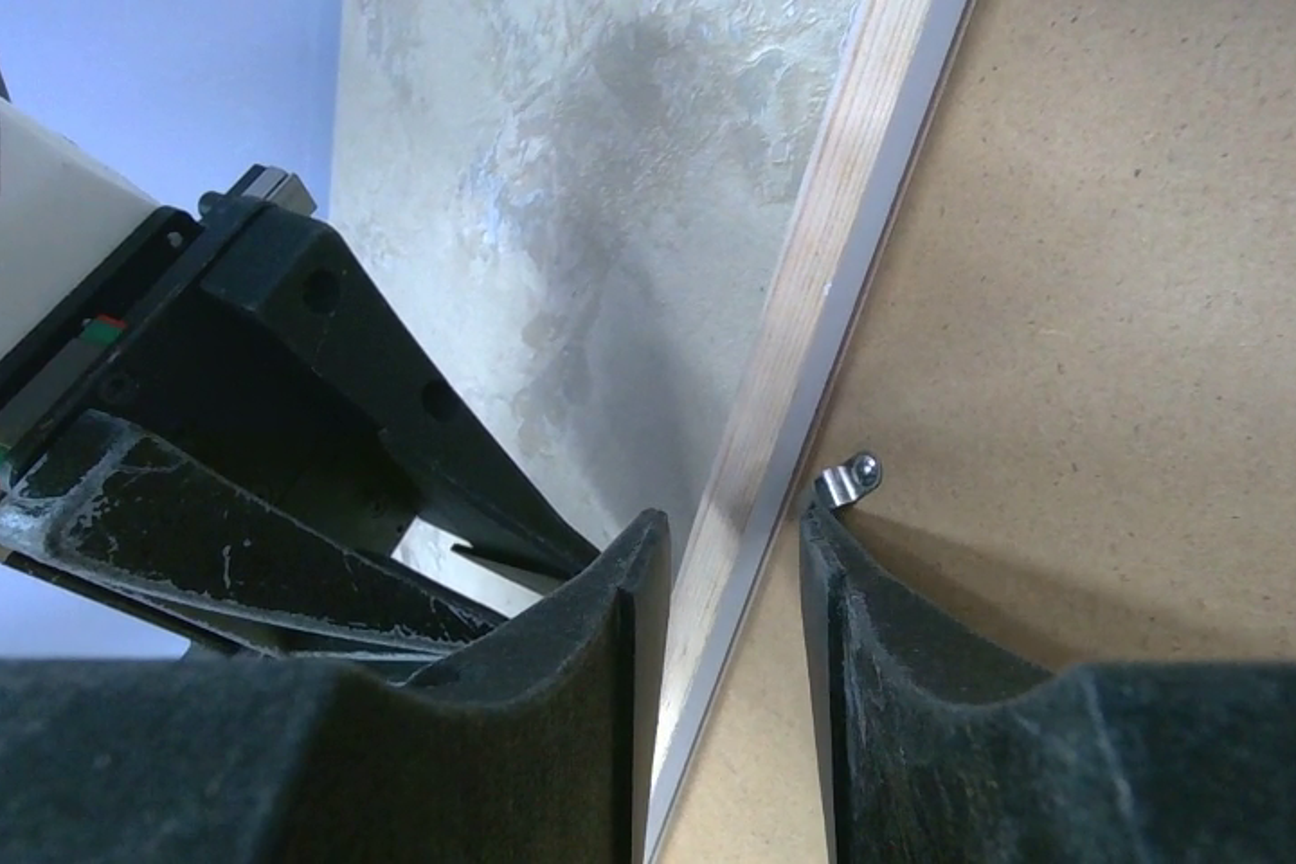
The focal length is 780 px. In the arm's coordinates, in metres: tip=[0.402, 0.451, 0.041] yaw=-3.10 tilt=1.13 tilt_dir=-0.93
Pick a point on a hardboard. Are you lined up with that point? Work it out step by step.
Hardboard: at (1160, 387)
Where the gripper would land if lowered vertically: (772, 520)
Gap right in the image ~ 0.070 m
Gap up in the image ~ 0.025 m
Image right, in the arm's axes = (cos(yaw), sin(yaw)) = (cos(-3.10), sin(-3.10)) = (-0.999, -0.042)
Image up, in the arm's axes = (-sin(yaw), cos(yaw)) = (0.042, -0.999)
Move = gap right * image right + gap up * image up = 0.070 * (-0.999, -0.042) + 0.025 * (0.042, -0.999) = (-0.069, -0.028) m
Target = tip + move = (0.402, 0.451) + (-0.069, -0.028) = (0.333, 0.423) m
Length of the move = sqrt((-0.069)**2 + (-0.028)**2) = 0.074 m
Lined up (within 0.02 m)? 0.074 >= 0.02, so no
